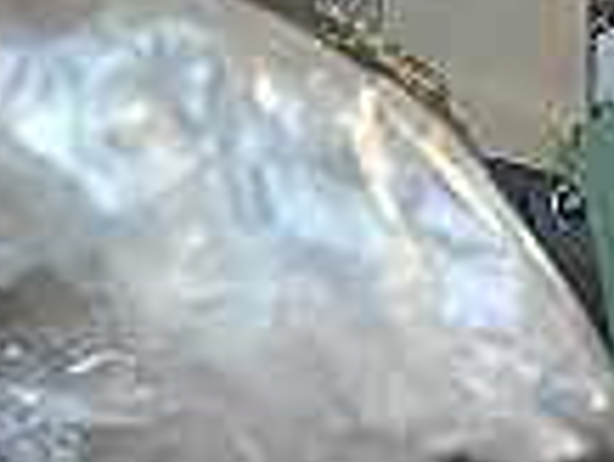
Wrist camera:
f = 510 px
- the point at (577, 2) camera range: 1205 millimeters.
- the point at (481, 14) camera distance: 1081 millimeters.
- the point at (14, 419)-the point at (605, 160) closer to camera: The point at (14, 419).
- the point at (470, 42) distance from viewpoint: 1059 millimeters.
